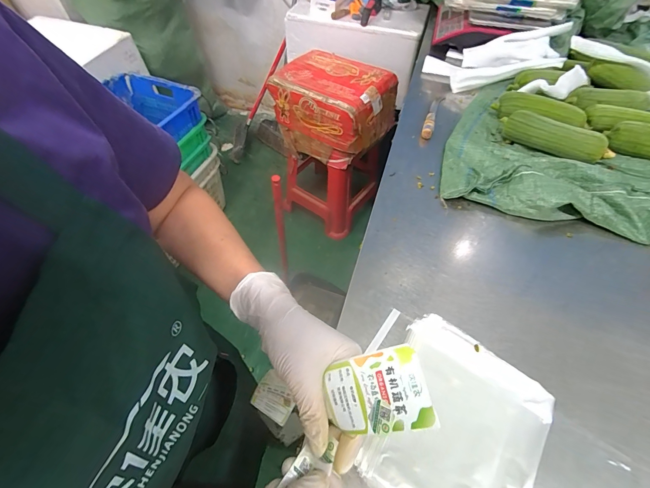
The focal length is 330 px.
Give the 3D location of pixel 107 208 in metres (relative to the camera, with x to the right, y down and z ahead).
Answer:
(-0.146, -0.024, 0.220)

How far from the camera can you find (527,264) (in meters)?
0.56

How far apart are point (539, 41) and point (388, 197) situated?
670 millimetres

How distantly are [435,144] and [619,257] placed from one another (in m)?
0.40

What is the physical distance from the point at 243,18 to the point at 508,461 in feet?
6.75

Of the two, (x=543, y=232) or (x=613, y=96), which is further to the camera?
(x=613, y=96)

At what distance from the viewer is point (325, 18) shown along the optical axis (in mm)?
1283

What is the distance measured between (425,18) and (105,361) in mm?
1601

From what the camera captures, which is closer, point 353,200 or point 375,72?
point 375,72

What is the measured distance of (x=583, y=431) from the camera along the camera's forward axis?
41.5cm

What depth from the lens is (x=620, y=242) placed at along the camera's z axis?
1.966 feet

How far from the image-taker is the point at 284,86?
1185mm

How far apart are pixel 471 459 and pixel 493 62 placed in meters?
0.94

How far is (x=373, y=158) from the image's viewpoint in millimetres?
1592

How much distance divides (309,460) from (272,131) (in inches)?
71.85

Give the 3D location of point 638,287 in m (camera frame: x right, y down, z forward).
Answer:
(0.513, 0.071, 0.537)

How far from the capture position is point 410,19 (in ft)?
4.35

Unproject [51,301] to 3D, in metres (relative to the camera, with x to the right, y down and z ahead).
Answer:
(-0.148, 0.031, 0.178)

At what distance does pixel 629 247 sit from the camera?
59.4 cm

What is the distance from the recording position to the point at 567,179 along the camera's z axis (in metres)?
0.63

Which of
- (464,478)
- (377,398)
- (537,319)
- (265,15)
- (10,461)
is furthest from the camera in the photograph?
(265,15)

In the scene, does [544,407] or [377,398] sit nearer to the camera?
[377,398]

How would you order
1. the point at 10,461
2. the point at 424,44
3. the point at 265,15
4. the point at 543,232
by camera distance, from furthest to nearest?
1. the point at 265,15
2. the point at 424,44
3. the point at 543,232
4. the point at 10,461
